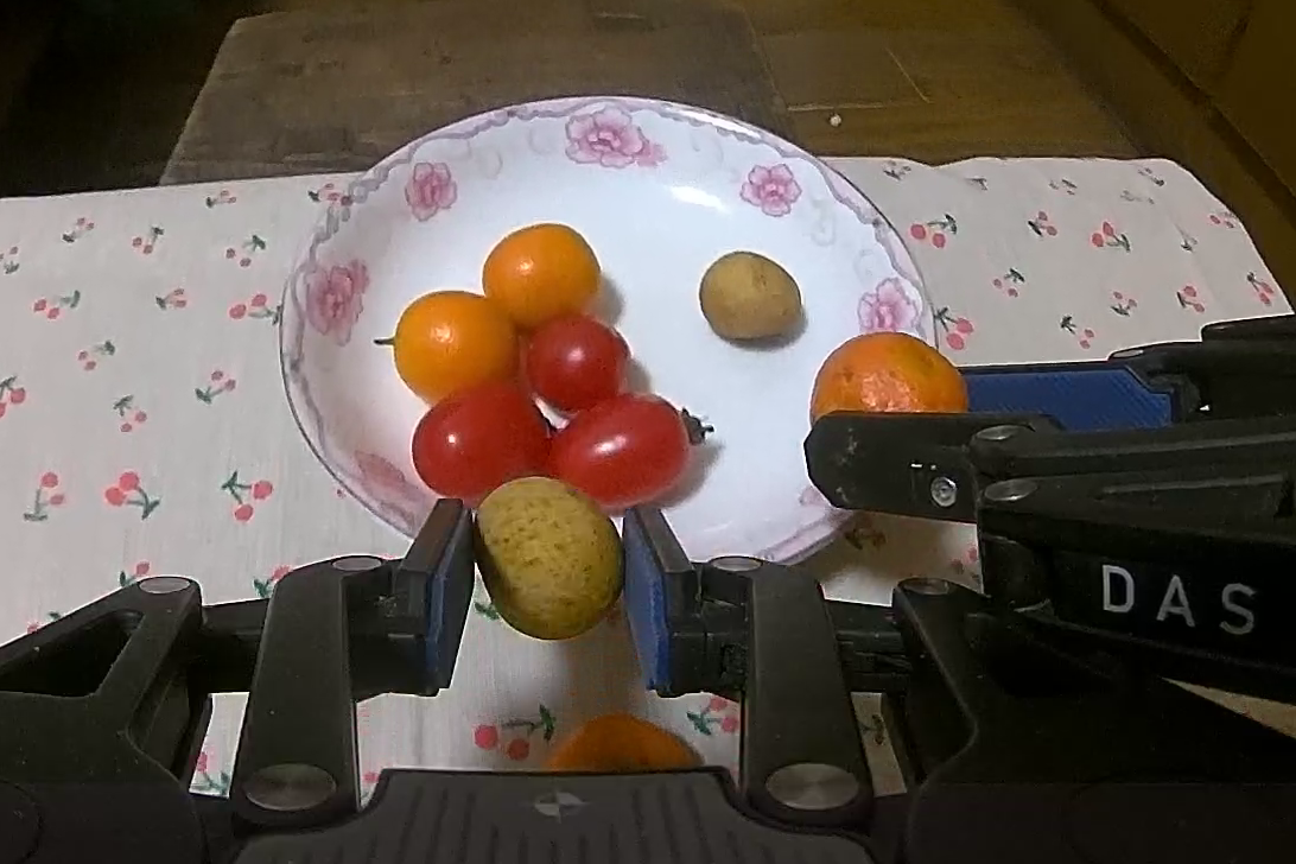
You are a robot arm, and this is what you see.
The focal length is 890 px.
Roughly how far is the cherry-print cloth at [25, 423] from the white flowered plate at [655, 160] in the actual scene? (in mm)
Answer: approx 234 millimetres
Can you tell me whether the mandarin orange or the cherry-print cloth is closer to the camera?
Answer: the mandarin orange
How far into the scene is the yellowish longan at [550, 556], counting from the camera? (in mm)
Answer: The camera is 144 millimetres from the yellowish longan at [550, 556].
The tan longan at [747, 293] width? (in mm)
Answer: Close to 31 millimetres.
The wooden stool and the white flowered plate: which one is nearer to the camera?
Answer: The white flowered plate is nearer.
